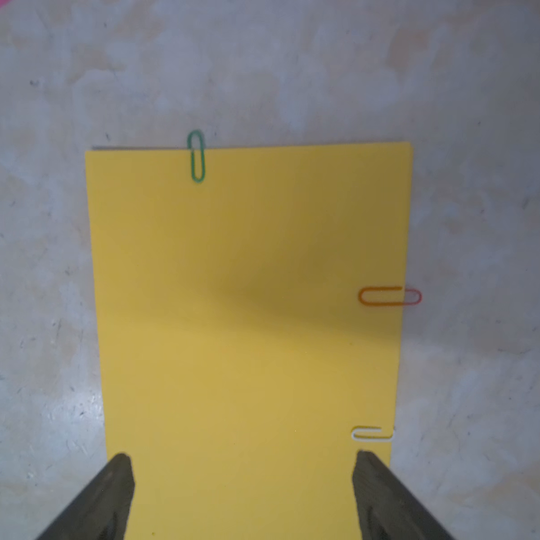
Q1. Which way would a fan aimed from the green paperclip near x=195, y=132 at the red paperclip near x=369, y=289 push the air, left or right as seen by the camera?
Options: right | left
A1. right

Q2. Which direction, left or right, would the green paperclip near x=195, y=132 need to go to end up on the other side of the red paperclip near x=369, y=289 as seen by the camera?
Options: left | right
A2. right

Q3. If the photo were flipped upside down, which of the green paperclip near x=195, y=132 or the red paperclip near x=369, y=289 would end up nearer the bottom edge?
Options: the green paperclip | the red paperclip
A3. the green paperclip

